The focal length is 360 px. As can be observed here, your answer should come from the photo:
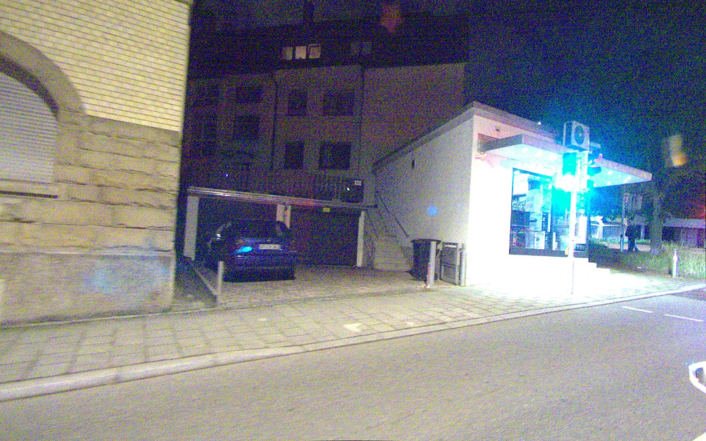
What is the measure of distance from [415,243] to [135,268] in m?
6.62

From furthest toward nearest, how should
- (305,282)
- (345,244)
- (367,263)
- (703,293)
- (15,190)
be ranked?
(345,244) → (367,263) → (703,293) → (305,282) → (15,190)

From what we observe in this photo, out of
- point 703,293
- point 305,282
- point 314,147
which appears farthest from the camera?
point 314,147

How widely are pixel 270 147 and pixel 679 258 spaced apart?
1801cm

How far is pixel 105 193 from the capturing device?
5071 mm

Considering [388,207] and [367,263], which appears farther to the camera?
[388,207]

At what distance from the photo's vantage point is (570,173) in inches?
325

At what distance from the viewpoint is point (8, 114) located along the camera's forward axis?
4725mm

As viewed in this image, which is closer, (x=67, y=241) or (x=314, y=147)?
(x=67, y=241)

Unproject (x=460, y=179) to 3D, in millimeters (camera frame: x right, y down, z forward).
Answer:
(2655, -1054, 9177)

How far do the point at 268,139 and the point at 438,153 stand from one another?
445 inches

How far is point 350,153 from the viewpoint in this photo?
1813cm

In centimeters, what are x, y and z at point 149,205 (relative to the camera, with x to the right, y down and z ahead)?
(-307, -24, 538)

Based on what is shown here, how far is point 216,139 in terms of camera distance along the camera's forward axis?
19.5 metres

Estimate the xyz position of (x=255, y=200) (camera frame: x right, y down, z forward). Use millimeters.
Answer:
(-3437, -763, 12409)

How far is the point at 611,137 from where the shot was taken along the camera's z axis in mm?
14392

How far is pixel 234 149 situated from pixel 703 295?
62.5 feet

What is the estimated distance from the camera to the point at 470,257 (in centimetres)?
885

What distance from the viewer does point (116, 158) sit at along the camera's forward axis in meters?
5.13

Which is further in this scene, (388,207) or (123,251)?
(388,207)

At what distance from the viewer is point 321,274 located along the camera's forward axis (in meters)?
9.40

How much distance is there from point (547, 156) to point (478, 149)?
6.16 ft

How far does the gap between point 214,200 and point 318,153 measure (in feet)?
25.8
